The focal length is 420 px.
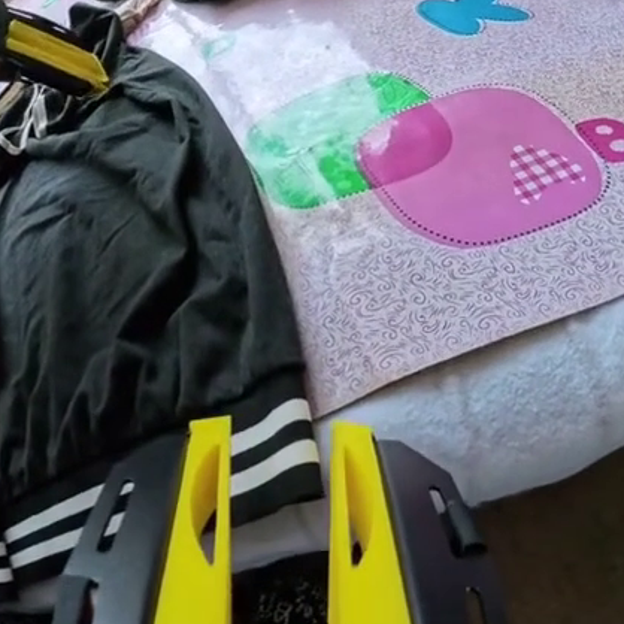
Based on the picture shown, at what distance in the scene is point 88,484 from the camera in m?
0.232

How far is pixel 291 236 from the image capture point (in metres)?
0.283

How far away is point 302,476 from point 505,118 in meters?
0.280

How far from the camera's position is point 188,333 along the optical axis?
25.2cm

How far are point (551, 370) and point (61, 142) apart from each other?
51.9 cm

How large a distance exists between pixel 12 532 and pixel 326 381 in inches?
10.79

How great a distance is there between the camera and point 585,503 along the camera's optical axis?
73.6 cm

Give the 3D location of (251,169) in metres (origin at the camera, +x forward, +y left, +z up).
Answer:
(0.326, 0.045, 0.114)

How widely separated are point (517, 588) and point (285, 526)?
31.76 inches

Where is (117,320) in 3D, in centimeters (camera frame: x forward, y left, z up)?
(29.4, 14.5, -0.1)

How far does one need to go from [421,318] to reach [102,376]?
0.651 feet

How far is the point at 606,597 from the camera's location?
632 mm

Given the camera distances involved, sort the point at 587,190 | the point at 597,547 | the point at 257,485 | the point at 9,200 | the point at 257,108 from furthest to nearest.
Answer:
the point at 597,547 > the point at 9,200 > the point at 257,108 > the point at 587,190 > the point at 257,485

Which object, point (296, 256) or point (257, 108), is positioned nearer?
point (296, 256)

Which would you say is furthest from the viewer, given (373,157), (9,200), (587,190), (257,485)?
(9,200)

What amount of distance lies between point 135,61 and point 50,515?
518mm

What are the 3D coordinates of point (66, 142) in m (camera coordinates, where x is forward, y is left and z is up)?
(0.420, 0.269, 0.210)

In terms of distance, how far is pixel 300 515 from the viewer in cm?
20.9

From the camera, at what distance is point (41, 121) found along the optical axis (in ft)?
1.499

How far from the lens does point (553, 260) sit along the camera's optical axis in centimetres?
22.5

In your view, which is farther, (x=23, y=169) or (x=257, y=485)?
(x=23, y=169)

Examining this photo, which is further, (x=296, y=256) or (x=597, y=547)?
(x=597, y=547)

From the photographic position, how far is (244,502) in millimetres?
191
